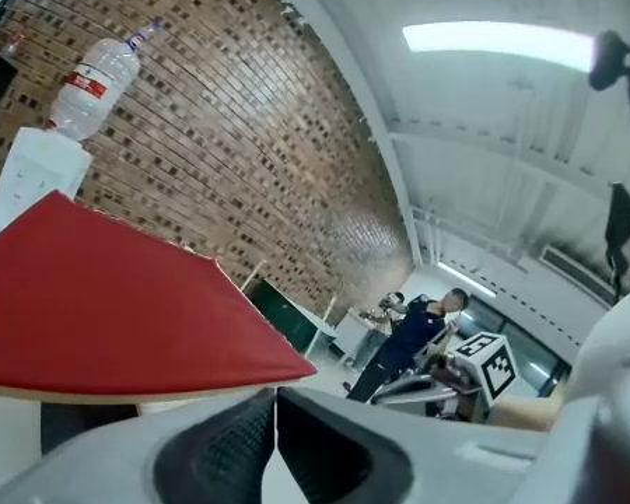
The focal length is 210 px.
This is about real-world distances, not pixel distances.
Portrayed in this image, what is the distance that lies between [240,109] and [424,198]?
302.8 centimetres

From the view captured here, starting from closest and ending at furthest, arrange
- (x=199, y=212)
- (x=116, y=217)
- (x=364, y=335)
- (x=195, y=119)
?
1. (x=116, y=217)
2. (x=195, y=119)
3. (x=199, y=212)
4. (x=364, y=335)

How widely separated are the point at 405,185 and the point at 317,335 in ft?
8.553

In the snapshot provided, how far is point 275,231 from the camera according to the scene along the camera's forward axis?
179.6 cm

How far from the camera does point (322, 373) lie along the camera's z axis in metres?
2.373

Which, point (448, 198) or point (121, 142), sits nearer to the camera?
point (121, 142)

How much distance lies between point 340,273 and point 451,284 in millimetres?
2967

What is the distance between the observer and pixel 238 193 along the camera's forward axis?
143.8 centimetres

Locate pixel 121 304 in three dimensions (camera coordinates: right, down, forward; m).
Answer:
(-0.269, 0.065, 0.215)

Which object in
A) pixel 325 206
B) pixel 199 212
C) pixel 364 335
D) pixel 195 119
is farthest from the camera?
pixel 364 335

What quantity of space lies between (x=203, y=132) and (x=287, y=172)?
2.302 ft

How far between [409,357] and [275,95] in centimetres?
220.2

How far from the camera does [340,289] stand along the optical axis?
298.7 cm

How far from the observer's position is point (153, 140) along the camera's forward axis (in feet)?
3.072

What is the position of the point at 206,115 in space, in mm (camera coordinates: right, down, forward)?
(-608, -848, 1088)

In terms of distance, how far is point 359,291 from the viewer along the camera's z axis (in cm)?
343.9

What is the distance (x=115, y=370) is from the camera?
130 millimetres

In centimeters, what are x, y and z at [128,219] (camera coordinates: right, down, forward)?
(-108.3, -24.1, 97.3)

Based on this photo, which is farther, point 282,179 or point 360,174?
point 360,174

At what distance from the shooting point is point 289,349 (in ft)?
1.530

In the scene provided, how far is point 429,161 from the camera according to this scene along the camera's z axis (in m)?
2.596

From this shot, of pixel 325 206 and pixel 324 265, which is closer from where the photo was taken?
pixel 325 206

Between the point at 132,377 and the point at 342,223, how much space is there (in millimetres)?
2338
